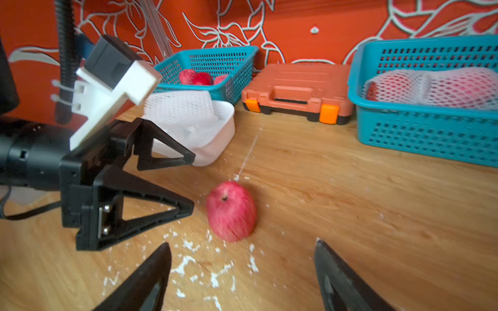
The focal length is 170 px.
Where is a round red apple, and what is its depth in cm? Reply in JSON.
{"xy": [230, 206], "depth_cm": 23.3}
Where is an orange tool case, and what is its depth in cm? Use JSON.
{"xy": [305, 89], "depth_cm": 42.1}
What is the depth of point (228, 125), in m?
0.385
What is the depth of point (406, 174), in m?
0.285
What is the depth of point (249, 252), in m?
0.249
